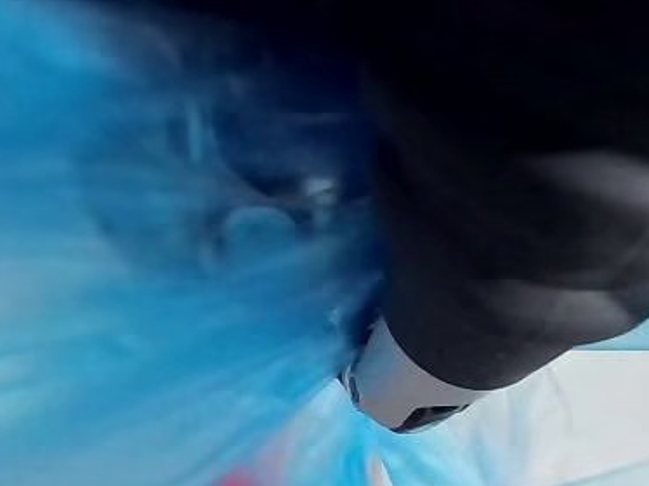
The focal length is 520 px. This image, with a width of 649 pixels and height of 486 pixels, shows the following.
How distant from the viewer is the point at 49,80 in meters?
0.103

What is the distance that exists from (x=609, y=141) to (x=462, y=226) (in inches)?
0.77

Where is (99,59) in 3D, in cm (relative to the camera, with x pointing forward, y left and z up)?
(9.9, 3.7, 3.0)

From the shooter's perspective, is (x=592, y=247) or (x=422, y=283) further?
(x=422, y=283)

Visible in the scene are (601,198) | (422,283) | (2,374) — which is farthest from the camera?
(2,374)

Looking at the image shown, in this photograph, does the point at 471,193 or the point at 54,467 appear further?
the point at 54,467

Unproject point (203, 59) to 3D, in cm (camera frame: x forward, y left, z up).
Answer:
(9.6, 1.9, 2.9)

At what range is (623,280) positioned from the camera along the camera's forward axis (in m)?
0.060

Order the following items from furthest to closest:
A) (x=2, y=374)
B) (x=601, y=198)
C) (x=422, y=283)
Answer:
1. (x=2, y=374)
2. (x=422, y=283)
3. (x=601, y=198)

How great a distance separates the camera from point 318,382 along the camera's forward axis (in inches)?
5.01

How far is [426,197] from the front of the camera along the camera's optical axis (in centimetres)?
6.8

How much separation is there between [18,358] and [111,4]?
8.1 centimetres

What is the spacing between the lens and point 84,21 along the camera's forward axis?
9.2cm

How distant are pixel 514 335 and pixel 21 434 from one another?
11.2 centimetres

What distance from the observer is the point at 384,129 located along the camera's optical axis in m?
0.066

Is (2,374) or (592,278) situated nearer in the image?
(592,278)

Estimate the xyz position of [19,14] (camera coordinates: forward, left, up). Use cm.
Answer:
(9.2, 4.5, 3.3)

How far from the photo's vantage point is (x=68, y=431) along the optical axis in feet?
0.408

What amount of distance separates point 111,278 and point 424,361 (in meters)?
0.075

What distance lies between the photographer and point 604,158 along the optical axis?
51 mm

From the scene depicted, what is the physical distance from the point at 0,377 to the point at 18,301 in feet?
0.057

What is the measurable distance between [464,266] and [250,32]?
0.152 ft

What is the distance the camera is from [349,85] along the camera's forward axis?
9.0 cm
